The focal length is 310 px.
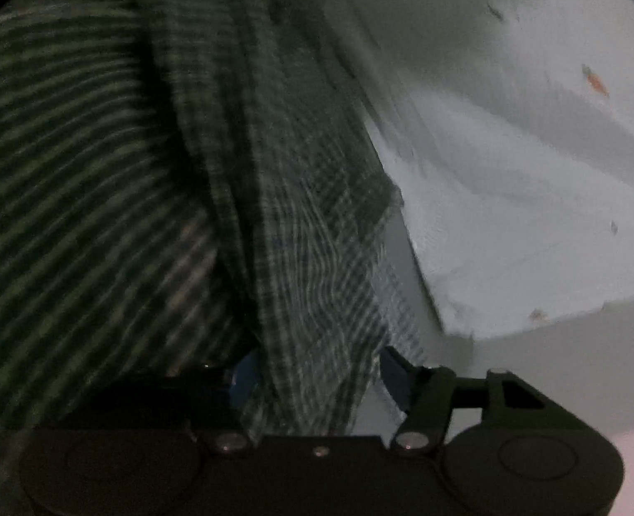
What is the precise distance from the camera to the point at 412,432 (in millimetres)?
56

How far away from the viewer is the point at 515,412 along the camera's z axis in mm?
58

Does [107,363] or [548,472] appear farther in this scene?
[107,363]

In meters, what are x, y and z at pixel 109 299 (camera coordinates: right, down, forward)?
(-0.077, 0.014, 0.095)

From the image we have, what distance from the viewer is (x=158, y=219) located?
4.83 inches

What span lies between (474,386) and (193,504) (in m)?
0.080

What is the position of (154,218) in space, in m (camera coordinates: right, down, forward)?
(-0.071, -0.018, 0.121)

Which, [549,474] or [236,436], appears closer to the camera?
[549,474]

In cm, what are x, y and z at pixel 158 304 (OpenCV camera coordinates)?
(-6.6, 1.8, 11.4)

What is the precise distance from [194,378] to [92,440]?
0.133ft

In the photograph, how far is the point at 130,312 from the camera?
0.102 meters

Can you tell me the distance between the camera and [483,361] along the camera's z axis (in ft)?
1.856

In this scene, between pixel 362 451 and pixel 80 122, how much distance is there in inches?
5.70

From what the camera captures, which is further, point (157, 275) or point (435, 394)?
point (157, 275)

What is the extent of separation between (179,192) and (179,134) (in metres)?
0.032

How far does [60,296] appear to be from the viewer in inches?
3.05

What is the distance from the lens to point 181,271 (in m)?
0.128

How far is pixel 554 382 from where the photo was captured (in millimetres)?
436

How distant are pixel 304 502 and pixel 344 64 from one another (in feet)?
1.563

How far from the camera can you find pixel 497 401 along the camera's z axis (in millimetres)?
65

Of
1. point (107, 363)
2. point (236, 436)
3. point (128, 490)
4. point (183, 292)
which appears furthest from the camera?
point (183, 292)

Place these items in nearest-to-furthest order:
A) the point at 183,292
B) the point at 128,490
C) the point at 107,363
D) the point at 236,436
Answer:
the point at 128,490 < the point at 236,436 < the point at 107,363 < the point at 183,292
